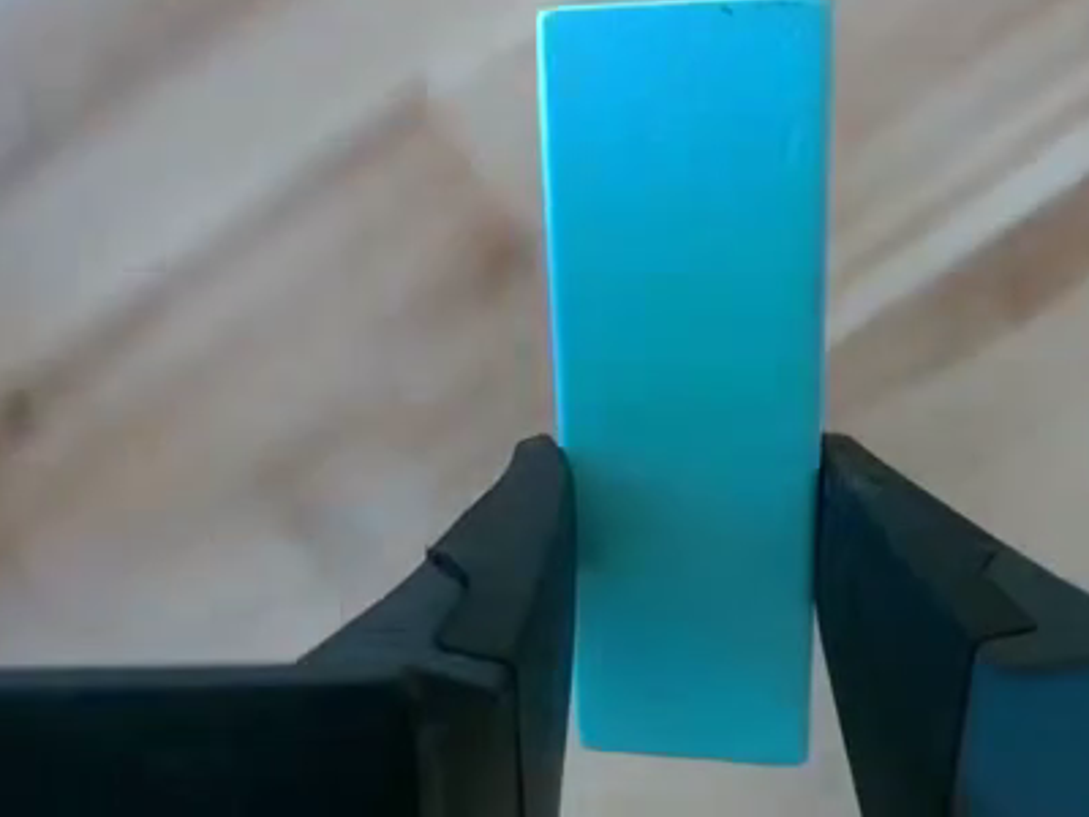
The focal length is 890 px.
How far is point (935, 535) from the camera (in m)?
0.078
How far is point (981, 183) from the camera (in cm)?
16.9
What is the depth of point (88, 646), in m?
0.178
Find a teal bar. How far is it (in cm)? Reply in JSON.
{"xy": [684, 80], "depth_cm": 8.9}
